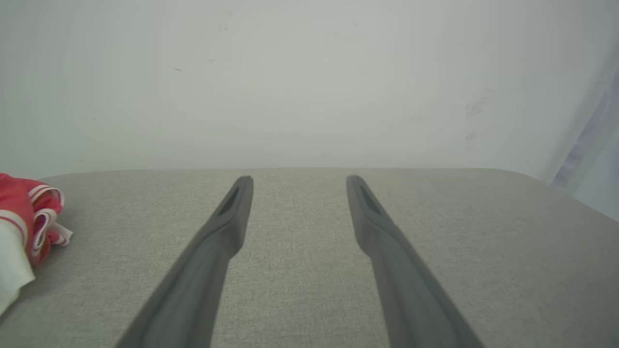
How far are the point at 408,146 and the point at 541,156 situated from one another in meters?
0.580

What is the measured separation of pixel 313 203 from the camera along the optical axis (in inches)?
14.14

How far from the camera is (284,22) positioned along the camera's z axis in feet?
1.742

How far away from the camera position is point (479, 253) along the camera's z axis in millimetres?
291

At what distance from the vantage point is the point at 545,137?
82.1 centimetres

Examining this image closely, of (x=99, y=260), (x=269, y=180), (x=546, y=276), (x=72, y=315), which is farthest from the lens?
(x=269, y=180)

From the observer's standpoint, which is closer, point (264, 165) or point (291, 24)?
point (291, 24)

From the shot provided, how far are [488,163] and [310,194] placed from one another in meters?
0.767

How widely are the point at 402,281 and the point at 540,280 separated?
332 mm

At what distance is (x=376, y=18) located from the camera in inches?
22.07

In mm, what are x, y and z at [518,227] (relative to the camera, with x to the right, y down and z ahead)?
(315, 93, 346)

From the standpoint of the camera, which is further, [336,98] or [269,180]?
[336,98]

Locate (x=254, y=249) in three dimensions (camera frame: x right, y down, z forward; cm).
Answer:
(-6.2, 9.4, 27.0)

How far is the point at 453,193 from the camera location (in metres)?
0.425

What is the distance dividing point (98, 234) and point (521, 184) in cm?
73.9

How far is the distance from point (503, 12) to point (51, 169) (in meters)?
1.253

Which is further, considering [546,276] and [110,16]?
[110,16]

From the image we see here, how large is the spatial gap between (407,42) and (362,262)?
572 mm

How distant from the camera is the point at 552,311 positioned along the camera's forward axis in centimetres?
22.7

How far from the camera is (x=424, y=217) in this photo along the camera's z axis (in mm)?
349

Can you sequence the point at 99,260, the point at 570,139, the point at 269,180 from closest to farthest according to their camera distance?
the point at 99,260 → the point at 269,180 → the point at 570,139

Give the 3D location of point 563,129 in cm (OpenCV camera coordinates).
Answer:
(92.9, -13.4, 82.1)

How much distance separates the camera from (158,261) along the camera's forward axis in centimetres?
24.5
